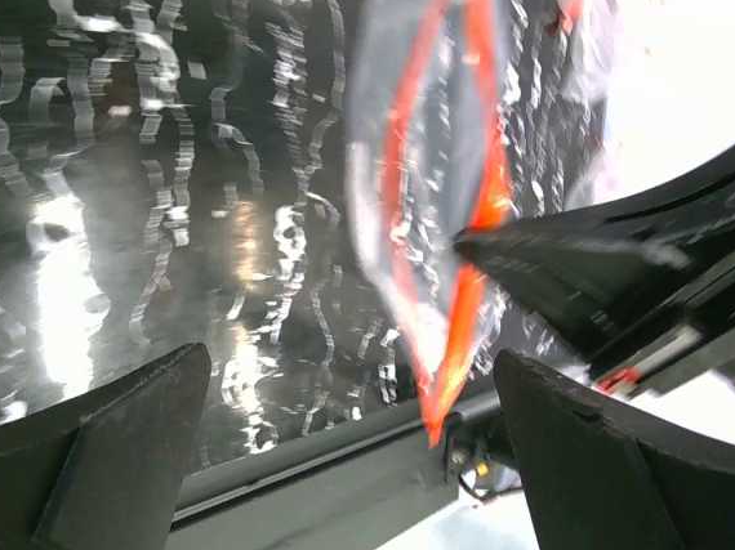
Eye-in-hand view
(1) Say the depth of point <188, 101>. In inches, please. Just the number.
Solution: 13.1
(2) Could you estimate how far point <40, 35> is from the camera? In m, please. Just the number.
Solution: 0.271
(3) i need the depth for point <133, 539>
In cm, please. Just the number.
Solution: 9.7
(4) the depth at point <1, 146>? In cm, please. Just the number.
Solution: 26.5
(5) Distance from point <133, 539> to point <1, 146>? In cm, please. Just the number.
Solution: 25.7
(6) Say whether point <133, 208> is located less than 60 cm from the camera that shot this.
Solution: yes
